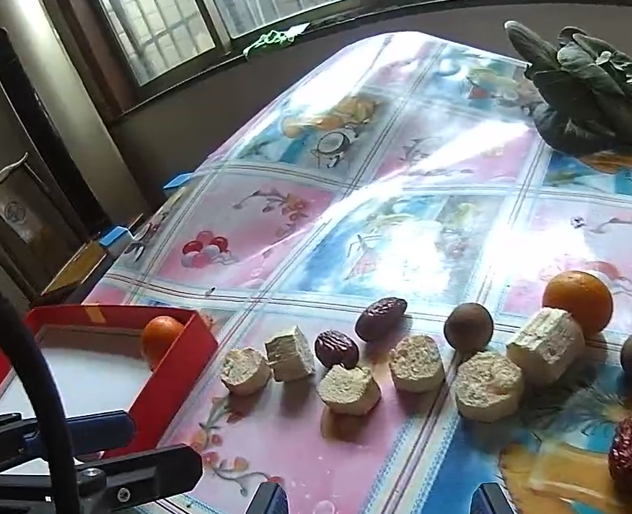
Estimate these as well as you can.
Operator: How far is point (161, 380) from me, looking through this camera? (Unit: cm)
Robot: Approximately 24.3 centimetres.
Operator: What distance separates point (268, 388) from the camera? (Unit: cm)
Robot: Somewhere near 23.2 centimetres.
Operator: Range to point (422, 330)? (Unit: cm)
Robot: Around 22.3 centimetres.
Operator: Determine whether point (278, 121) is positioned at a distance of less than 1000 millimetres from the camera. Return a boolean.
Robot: true
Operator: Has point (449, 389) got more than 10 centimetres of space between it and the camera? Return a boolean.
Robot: true
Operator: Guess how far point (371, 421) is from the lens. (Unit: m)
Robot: I'd say 0.190 metres.
